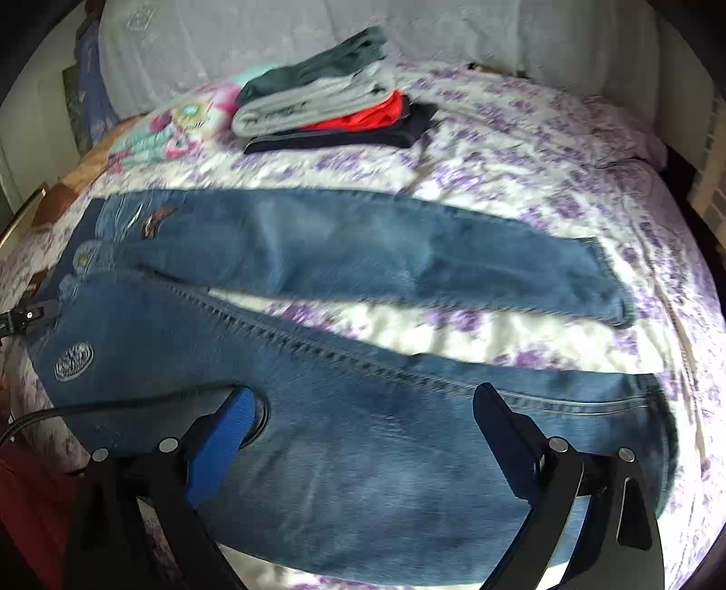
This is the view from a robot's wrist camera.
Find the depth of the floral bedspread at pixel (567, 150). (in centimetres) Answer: ~37.2 cm
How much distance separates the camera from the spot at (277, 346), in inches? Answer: ~6.5 in
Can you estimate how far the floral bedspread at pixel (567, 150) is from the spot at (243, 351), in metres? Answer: ~0.617 m
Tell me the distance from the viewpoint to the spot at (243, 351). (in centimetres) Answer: ~16.3 cm
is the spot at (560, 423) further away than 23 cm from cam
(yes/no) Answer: no
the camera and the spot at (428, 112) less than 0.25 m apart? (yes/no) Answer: no
